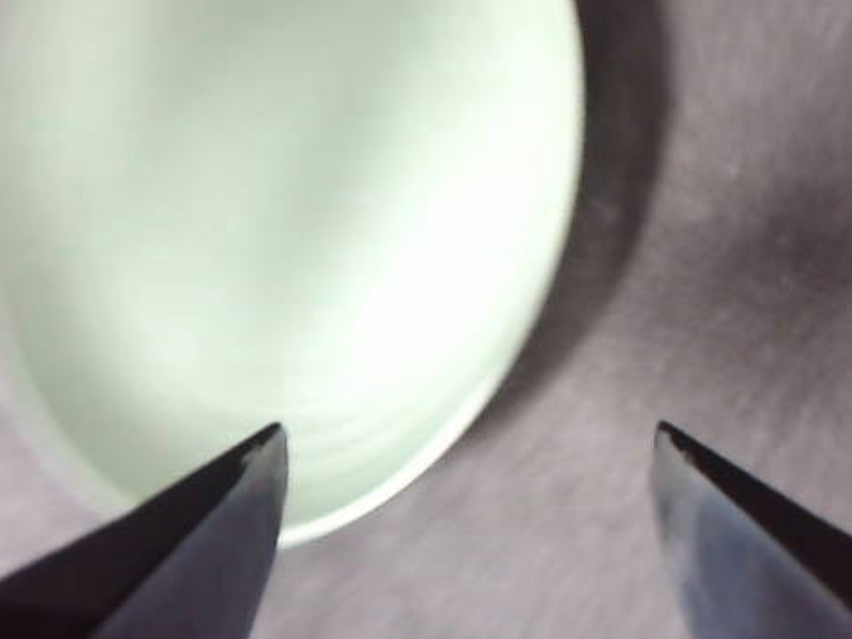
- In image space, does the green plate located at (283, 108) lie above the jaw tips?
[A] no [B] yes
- [B]
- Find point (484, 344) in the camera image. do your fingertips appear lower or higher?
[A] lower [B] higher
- [A]
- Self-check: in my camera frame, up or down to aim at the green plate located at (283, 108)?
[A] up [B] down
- [A]
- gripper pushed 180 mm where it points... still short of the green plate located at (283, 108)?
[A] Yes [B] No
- [B]
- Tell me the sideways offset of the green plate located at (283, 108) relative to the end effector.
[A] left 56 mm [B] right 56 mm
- [A]
